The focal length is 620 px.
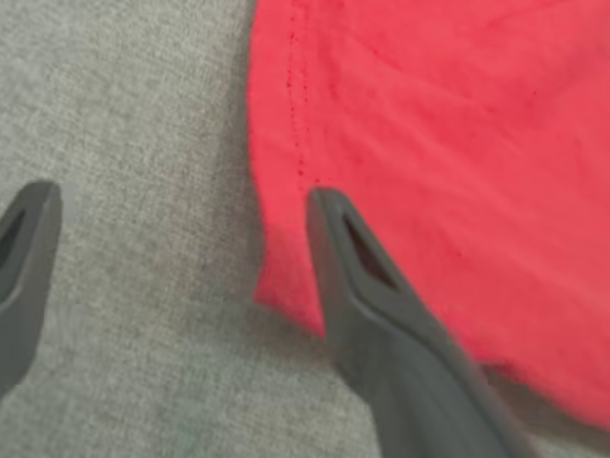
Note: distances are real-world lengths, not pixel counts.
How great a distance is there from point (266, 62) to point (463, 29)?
0.245 ft

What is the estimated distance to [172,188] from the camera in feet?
0.42

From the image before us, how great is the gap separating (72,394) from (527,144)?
14.0 centimetres

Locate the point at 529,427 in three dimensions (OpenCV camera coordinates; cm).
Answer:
(5.0, 4.5, 15.9)

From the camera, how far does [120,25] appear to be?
13.3 cm

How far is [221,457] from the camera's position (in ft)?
0.39

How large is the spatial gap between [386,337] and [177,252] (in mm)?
55

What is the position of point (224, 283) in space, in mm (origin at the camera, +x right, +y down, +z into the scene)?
(-16, 11, 128)

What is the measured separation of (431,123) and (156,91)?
74 millimetres

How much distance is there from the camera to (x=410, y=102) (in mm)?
167

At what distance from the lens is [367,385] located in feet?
0.28

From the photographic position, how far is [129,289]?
0.383 feet

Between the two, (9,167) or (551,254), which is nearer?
(9,167)

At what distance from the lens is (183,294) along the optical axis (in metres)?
0.12

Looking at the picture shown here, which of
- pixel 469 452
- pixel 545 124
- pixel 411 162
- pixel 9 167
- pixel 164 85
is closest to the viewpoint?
pixel 469 452

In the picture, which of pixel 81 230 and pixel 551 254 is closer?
pixel 81 230

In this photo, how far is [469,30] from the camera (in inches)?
7.68

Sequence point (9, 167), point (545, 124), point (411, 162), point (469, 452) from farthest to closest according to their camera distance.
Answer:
1. point (545, 124)
2. point (411, 162)
3. point (9, 167)
4. point (469, 452)

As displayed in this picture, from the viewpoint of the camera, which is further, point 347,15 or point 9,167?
point 347,15

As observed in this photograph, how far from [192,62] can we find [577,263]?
4.40 inches

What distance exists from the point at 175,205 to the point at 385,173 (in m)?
0.05

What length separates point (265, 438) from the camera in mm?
123

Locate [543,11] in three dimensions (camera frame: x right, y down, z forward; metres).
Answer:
(0.076, -0.070, 0.212)
